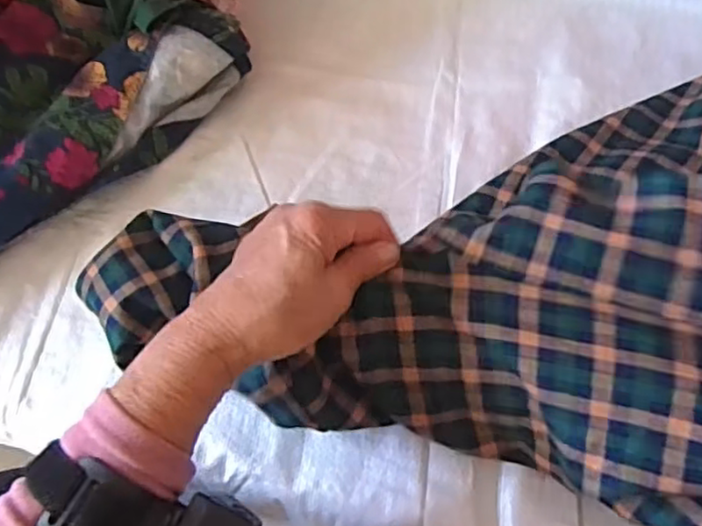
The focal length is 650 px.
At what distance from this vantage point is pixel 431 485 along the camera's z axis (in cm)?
41.9

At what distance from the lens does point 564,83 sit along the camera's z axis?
541 millimetres

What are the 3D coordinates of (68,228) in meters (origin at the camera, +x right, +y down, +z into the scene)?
(-0.222, -0.029, 0.507)

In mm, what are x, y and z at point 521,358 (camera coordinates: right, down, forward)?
(90, 48, 352)

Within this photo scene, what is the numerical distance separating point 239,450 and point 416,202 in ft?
0.716

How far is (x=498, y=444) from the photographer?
1.326ft

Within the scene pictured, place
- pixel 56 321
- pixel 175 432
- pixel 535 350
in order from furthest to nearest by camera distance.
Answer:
pixel 56 321 > pixel 535 350 > pixel 175 432

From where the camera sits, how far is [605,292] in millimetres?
355

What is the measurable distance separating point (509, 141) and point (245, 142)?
0.219 metres

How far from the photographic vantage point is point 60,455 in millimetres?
306

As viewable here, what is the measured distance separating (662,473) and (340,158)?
316mm

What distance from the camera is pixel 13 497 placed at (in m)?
0.302

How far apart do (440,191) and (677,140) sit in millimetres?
181

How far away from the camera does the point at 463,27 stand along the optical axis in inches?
22.73

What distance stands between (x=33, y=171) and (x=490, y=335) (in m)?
0.344

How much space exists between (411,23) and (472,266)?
0.313 m

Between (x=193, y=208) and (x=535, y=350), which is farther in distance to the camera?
(x=193, y=208)

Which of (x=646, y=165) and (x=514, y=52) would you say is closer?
(x=646, y=165)

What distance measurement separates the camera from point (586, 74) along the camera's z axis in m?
0.542

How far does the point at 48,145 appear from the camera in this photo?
0.476m

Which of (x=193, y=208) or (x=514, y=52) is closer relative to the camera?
(x=193, y=208)

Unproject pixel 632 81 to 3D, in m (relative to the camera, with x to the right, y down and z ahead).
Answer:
(0.239, -0.155, 0.539)

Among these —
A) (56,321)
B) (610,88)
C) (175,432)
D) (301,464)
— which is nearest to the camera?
(175,432)
